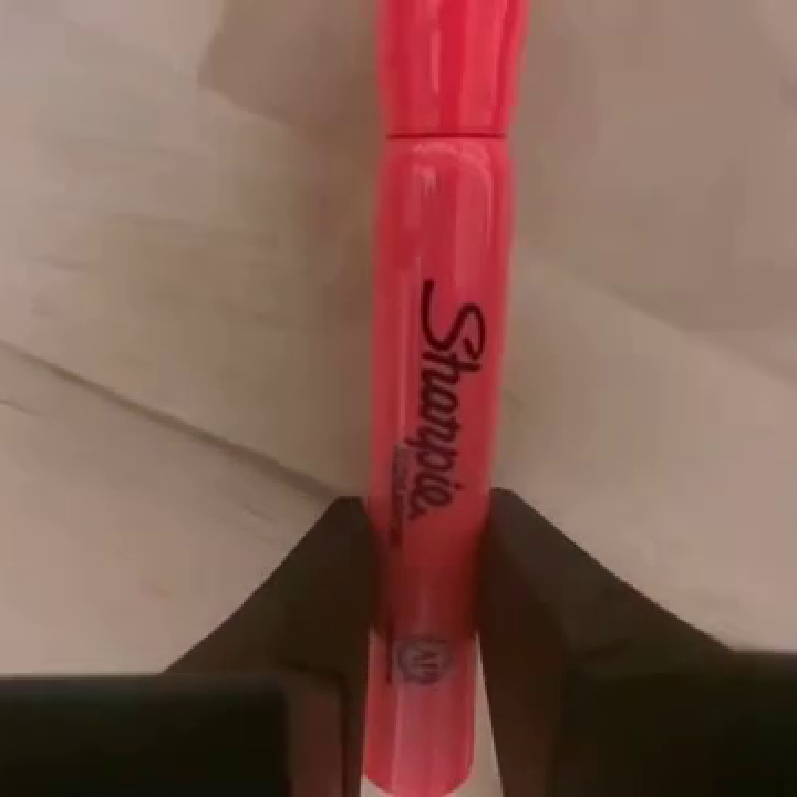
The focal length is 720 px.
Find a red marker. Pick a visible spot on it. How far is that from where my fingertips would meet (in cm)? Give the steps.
Where the fingertips would meet: pixel (413, 526), depth: about 10.9 cm
Red marker: pixel (450, 40), depth: about 7.4 cm
Forward = object depth - fingertip depth = 7.4 - 10.9 = -3.5 cm
Right of the fingertips: about 0.1 cm
Down from the fingertips: about -5.6 cm
Straight-line distance = sqrt(forward^2 + right^2 + down^2) = sqrt((-3.5)^2 + 0.1^2 + (-5.6)^2) = 6.6 cm
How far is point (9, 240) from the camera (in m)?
0.106
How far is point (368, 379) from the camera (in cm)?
11.2
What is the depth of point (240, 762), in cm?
3.6
